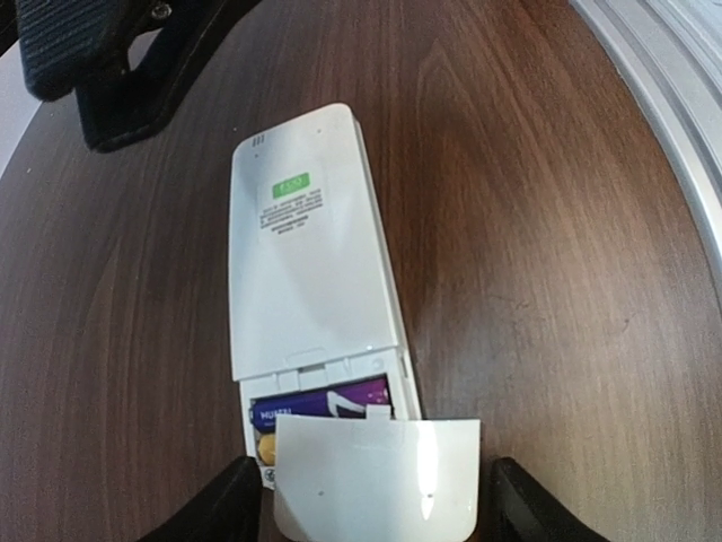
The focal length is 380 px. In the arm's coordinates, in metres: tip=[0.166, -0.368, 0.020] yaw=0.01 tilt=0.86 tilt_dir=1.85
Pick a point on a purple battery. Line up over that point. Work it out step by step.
Purple battery: at (342, 401)
Going straight down, the gripper lands at: (374, 479)
Gap right in the image ≈ -0.009 m
Gap up in the image ≈ 0.022 m
Image right, in the arm's axes = (cos(yaw), sin(yaw)) = (cos(0.01), sin(0.01)) = (1.000, 0.010)
Image up, in the arm's axes = (-sin(yaw), cos(yaw)) = (-0.010, 1.000)
Move = gap right × image right + gap up × image up = -0.009 × (1.000, 0.010) + 0.022 × (-0.010, 1.000) = (-0.009, 0.022) m
Target = tip + move = (0.166, -0.368) + (-0.009, 0.022) = (0.157, -0.346) m
Length of the move = √((-0.009)² + 0.022²) = 0.024 m
Lined up to begin with (within 0.02 m)? 0.024 ≥ 0.02, so no
